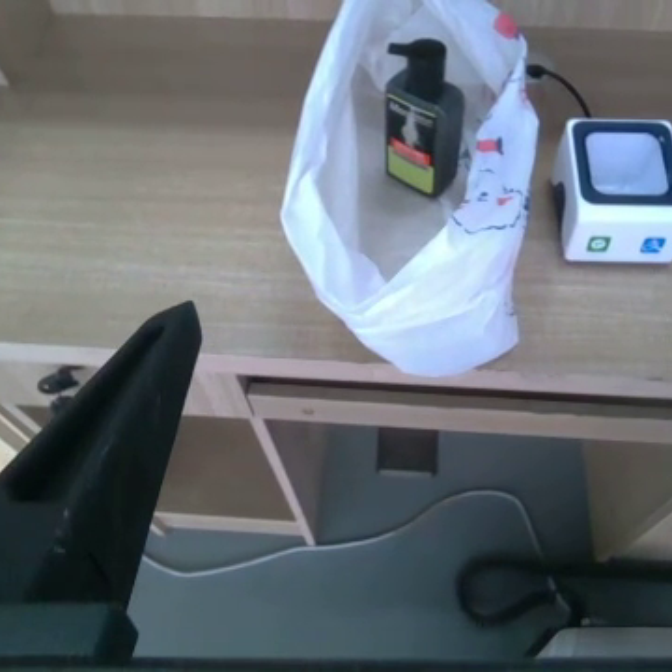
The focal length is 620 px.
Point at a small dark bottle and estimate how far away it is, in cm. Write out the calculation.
Pixel: (426, 103)
Edges: (424, 40), (424, 193)
Size in pixels = 193 - 40 = 153 px
True size ~ 13.1 cm
Distance = focal length * true size / size in pixels = 620 * 13.1 / 153 = 53.1 cm
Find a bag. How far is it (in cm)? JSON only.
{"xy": [430, 310], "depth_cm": 40.9}
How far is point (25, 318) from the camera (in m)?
0.50
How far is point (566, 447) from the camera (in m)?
1.20
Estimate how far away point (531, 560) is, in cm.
108.6
